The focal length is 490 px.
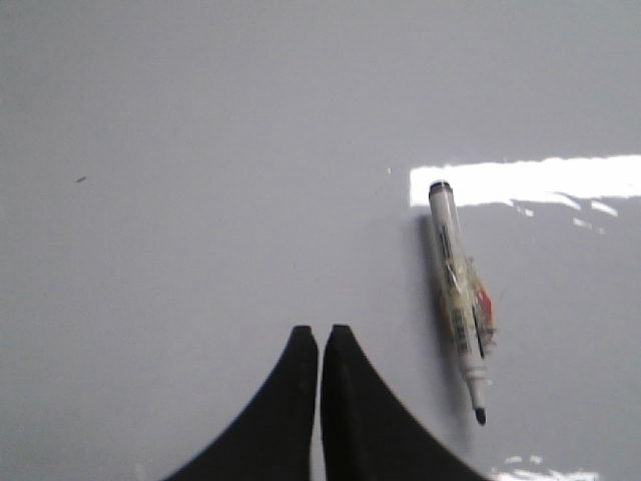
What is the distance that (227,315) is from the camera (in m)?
0.31

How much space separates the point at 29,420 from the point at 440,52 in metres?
0.38

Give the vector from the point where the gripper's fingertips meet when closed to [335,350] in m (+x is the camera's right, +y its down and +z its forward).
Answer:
(0.003, -0.007, -0.017)

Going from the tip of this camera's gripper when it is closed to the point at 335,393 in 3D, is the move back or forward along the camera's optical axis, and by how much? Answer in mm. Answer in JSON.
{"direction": "back", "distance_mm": 29}

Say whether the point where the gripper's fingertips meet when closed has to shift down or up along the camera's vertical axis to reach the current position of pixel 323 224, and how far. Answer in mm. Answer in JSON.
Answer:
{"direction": "up", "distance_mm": 30}

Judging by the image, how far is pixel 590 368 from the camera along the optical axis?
0.922ft

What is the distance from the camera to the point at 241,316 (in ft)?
1.00

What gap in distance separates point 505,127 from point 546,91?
47 mm

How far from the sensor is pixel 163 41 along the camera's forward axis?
418 mm

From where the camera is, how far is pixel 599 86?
36.8 centimetres

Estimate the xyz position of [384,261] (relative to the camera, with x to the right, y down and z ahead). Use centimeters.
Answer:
(4.0, 2.6, 31.7)

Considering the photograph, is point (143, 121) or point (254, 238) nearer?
point (254, 238)

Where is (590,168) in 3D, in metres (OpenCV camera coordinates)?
(0.183, -0.035, 0.338)

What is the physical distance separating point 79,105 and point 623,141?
15.87 inches

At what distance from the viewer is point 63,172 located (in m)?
0.36

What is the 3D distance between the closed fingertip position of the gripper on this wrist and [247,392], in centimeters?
18.6

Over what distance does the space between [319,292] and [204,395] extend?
0.09 m

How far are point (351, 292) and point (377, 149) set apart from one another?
109mm

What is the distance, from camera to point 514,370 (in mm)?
283

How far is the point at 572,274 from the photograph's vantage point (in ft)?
1.00

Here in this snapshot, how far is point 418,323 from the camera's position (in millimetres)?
298

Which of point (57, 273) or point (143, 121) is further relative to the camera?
point (143, 121)

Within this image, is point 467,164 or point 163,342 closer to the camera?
point 163,342

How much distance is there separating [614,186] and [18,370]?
393 millimetres

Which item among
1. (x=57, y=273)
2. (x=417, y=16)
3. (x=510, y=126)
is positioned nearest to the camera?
(x=57, y=273)

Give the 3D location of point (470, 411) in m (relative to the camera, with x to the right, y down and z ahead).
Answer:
(0.082, 0.105, 0.275)

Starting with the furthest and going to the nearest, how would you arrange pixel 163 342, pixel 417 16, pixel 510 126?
pixel 417 16 > pixel 510 126 > pixel 163 342
